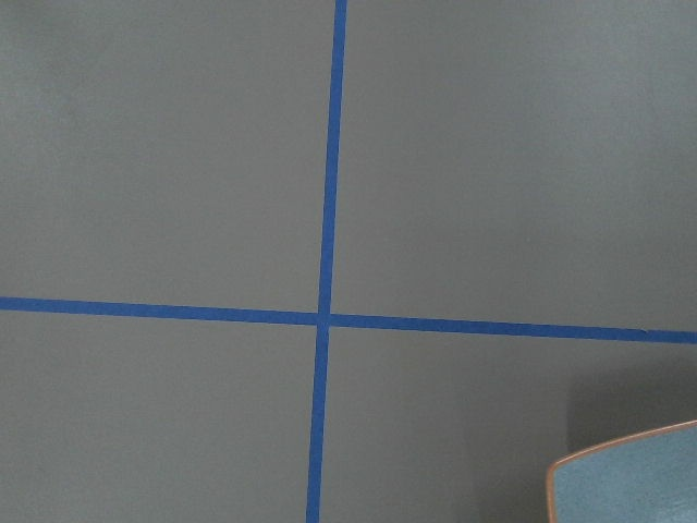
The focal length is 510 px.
[request] Along the viewing direction, how far away is point (241, 368) (cm)?
[reply] around 39.8 centimetres
[request] What is the true 3D distance from point (241, 368) to point (670, 347) (cm)?
[reply] around 35.5 centimetres
[request] Compute the depth of point (640, 379) in camera coordinates. Give it in cm.
[reply] around 41.7 centimetres
[request] If I'm looking through this camera, how far away is point (22, 27) (cm)?
[reply] around 42.0 centimetres
[request] Tell me if point (497, 410) is beyond 20 centimetres from the camera.
[reply] yes
[request] What's the camera depth reading for point (469, 387) (cm)?
[reply] around 40.8 centimetres
[request] How far into the scene is point (93, 33), counting from the camera (cm)?
[reply] around 42.4 centimetres
